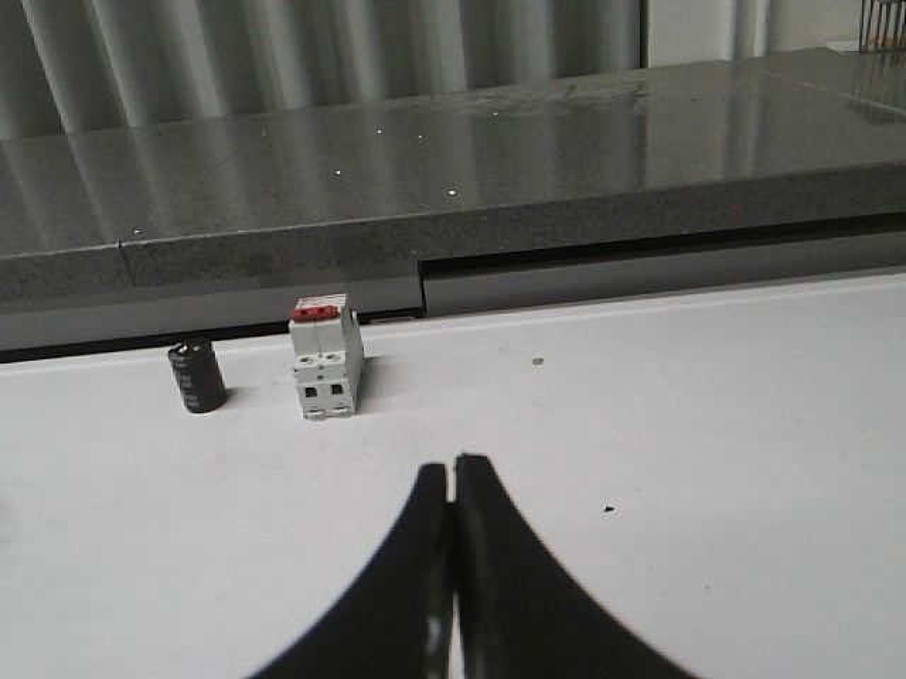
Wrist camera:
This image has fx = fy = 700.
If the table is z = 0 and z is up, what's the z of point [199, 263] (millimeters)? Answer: 76 mm
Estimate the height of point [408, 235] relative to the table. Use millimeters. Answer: 81 mm
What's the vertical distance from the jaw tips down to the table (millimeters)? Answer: 183 mm
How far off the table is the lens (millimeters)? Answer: 264 mm
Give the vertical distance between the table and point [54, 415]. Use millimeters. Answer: 0 mm
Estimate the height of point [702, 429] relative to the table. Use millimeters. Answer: 0 mm
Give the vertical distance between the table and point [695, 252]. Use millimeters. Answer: 33 mm
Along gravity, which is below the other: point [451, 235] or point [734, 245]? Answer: point [734, 245]
